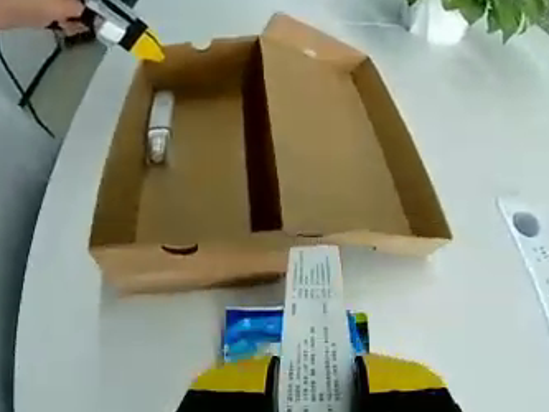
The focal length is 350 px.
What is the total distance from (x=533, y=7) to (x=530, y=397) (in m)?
0.632

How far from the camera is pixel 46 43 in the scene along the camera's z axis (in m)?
1.908

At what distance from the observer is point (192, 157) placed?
0.404 m

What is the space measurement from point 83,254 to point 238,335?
20.1cm

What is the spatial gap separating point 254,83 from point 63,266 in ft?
1.046

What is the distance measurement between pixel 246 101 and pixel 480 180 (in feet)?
1.079

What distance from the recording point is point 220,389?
8.7 cm

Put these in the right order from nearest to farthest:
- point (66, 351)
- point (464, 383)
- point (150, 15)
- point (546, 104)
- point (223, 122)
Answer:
point (464, 383), point (66, 351), point (223, 122), point (546, 104), point (150, 15)

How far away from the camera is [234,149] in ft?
1.348

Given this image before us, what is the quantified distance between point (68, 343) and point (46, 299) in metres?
0.058

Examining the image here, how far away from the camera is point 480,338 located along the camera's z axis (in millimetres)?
272

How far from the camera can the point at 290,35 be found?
413 millimetres

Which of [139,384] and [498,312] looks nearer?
[139,384]

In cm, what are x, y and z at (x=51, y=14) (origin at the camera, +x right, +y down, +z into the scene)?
(-27.6, -22.5, 30.6)

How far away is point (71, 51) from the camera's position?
212.5 cm

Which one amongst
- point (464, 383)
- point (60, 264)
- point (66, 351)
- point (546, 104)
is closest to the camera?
point (464, 383)

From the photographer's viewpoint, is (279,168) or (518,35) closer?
(279,168)

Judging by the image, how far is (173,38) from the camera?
0.593 m

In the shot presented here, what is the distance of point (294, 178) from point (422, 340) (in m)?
0.186

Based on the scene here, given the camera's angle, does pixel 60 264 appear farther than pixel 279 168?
Yes

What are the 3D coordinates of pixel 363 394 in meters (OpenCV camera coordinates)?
(0.023, 0.051, 0.082)

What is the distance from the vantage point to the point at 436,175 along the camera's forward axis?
0.389m

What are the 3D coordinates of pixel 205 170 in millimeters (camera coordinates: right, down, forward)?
(-80, -40, 393)
